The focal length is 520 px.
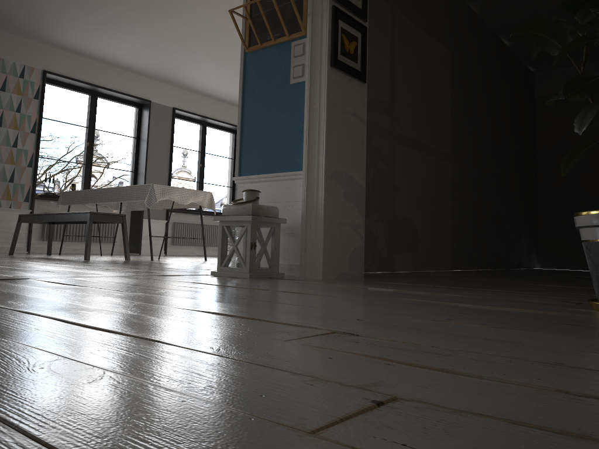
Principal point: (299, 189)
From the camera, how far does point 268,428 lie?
439 mm

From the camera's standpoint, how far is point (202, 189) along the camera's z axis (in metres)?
9.95

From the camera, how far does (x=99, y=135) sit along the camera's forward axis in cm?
4173

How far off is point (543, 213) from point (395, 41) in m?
4.60

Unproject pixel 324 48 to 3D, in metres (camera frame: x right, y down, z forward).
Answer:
(0.14, -0.79, 2.90)

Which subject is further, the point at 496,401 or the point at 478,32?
the point at 478,32

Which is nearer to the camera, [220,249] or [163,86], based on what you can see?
[220,249]

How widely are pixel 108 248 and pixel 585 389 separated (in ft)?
28.3

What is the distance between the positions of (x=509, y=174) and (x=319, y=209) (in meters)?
4.78

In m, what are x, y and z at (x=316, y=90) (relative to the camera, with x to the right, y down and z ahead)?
(0.09, -0.55, 2.89)

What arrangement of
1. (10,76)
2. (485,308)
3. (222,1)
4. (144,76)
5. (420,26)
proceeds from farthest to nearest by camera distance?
1. (144,76)
2. (10,76)
3. (222,1)
4. (420,26)
5. (485,308)

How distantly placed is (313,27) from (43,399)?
2.72 m

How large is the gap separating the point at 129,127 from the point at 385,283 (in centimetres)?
4424

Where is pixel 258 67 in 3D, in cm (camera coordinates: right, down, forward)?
(-26, -77, 326)

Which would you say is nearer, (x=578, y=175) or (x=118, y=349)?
(x=118, y=349)

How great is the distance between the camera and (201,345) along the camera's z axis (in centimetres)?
80

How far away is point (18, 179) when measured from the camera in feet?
23.4

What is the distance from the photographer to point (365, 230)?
3.93 meters

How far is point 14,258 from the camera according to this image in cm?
480

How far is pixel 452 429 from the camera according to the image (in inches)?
17.9

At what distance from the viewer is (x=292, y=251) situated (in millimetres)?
2914

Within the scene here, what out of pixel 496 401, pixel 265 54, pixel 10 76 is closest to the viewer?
pixel 496 401

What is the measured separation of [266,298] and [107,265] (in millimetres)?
2440
